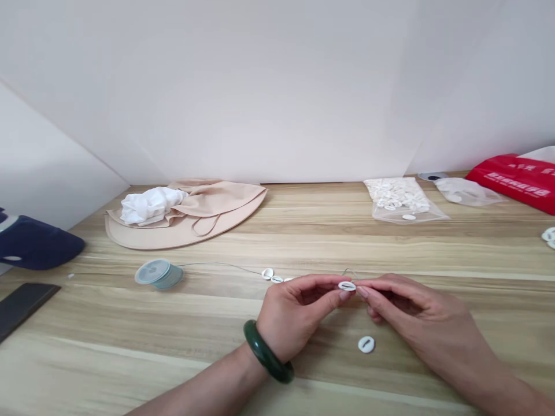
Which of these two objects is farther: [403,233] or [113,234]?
[113,234]

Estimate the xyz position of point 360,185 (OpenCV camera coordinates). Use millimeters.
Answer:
(198, -70, 427)

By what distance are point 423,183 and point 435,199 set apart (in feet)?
0.212

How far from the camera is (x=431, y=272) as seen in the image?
0.809 ft

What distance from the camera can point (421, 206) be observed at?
0.338 meters

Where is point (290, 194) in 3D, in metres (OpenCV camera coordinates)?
(0.032, -0.043, 0.434)

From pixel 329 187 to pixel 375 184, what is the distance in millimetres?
99

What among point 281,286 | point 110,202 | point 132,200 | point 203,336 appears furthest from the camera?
point 110,202

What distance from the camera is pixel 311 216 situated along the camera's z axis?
1.210 ft

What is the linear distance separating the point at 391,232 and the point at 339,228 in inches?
3.41

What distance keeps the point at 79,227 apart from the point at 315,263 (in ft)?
1.903

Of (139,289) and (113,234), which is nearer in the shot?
(139,289)

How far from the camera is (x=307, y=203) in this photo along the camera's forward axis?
401 millimetres

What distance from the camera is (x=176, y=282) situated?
289 millimetres

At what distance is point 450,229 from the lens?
299 millimetres

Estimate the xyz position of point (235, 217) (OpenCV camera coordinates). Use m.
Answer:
(-0.091, 0.029, 0.393)

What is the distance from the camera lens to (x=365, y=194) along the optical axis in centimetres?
39.8

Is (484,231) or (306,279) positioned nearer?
(306,279)

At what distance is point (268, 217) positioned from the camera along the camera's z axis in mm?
384

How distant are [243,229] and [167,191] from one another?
242 mm

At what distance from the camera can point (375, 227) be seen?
325mm

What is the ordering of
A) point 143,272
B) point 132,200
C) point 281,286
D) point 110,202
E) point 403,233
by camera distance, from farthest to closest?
point 110,202, point 132,200, point 403,233, point 143,272, point 281,286

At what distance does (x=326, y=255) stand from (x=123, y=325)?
0.312 m
